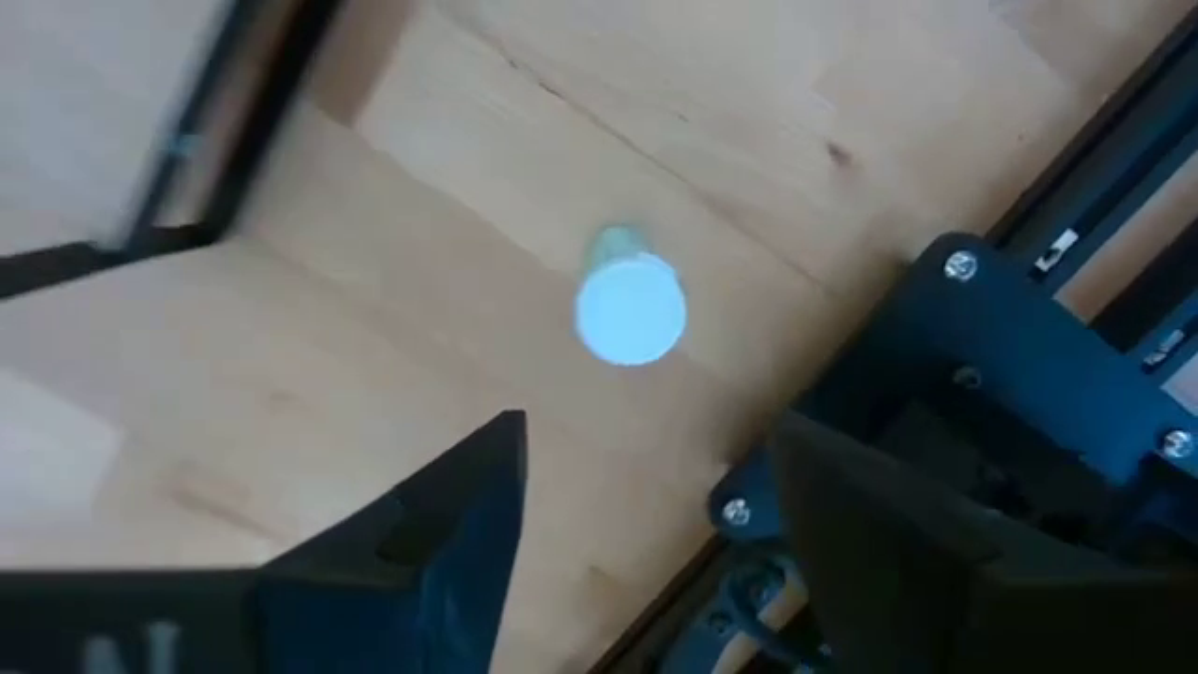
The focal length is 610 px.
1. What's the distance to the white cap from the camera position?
Somewhere near 145 millimeters.
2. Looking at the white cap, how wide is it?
Maybe 27 millimeters.
